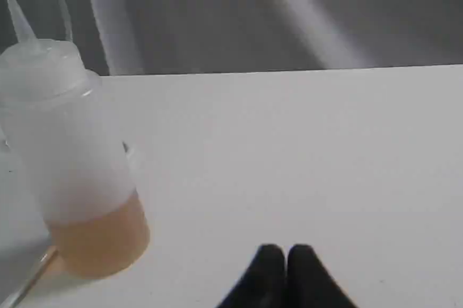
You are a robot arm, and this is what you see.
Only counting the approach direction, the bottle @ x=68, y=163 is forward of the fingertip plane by 20.3 centimeters.
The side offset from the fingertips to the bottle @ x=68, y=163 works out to 14.9 centimeters left.
